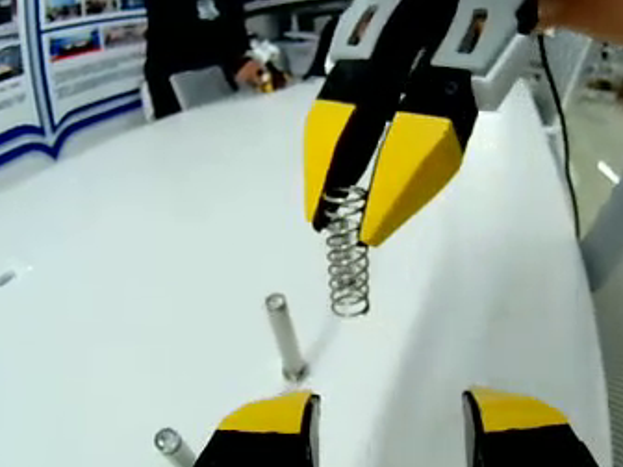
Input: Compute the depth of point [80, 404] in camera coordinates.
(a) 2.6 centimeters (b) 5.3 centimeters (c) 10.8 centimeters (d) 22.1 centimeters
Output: (d) 22.1 centimeters
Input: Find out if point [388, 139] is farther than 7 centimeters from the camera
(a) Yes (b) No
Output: (a) Yes
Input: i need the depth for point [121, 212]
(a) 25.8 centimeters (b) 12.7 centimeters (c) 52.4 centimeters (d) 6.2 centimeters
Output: (c) 52.4 centimeters
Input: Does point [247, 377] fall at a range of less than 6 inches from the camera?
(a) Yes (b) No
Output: (b) No
